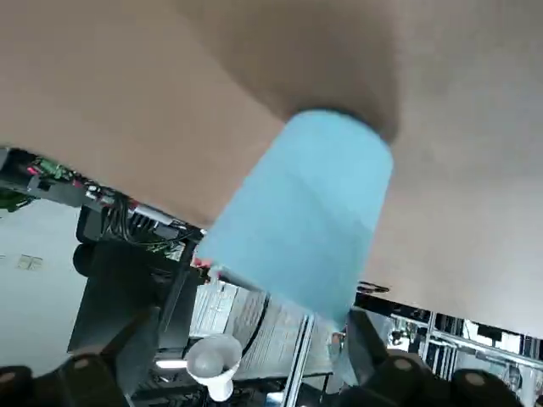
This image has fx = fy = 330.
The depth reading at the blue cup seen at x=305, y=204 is 12.9 centimetres.
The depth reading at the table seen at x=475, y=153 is 15.3 centimetres.
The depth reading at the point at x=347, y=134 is 14.6 centimetres.
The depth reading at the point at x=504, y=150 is 14.5 centimetres.
